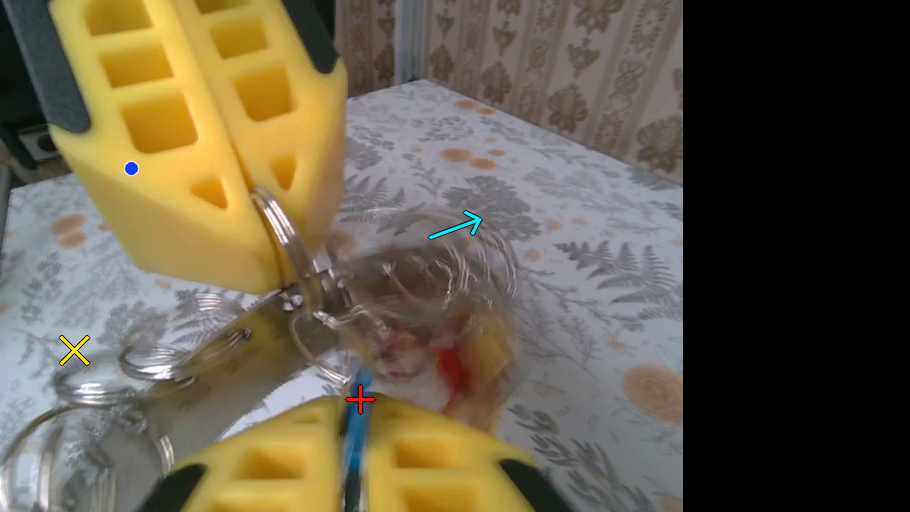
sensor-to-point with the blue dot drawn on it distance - 64 millimeters
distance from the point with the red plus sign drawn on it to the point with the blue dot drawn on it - 59 millimeters
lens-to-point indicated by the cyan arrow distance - 451 millimeters
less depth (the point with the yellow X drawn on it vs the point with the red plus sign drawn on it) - The point with the red plus sign drawn on it
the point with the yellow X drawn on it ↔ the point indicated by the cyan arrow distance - 406 millimeters
